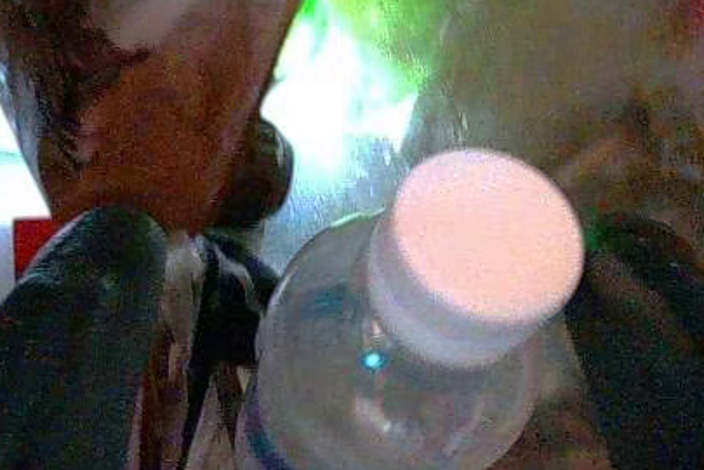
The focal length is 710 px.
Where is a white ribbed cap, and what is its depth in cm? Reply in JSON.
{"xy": [475, 251], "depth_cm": 8.7}
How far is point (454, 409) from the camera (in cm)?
10.4
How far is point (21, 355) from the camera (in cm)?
6.8
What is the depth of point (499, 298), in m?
0.08
